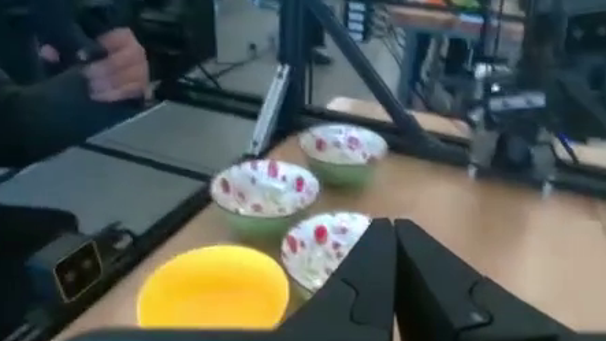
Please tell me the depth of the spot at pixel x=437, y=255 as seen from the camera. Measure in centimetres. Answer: approximately 8.3 centimetres
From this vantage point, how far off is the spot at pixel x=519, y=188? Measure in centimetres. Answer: approximately 64.6 centimetres
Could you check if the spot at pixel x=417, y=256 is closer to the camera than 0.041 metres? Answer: nope
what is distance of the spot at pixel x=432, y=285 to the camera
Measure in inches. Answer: approximately 2.8 inches
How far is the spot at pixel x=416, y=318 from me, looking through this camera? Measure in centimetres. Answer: approximately 7.8 centimetres
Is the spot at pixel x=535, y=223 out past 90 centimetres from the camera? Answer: nope
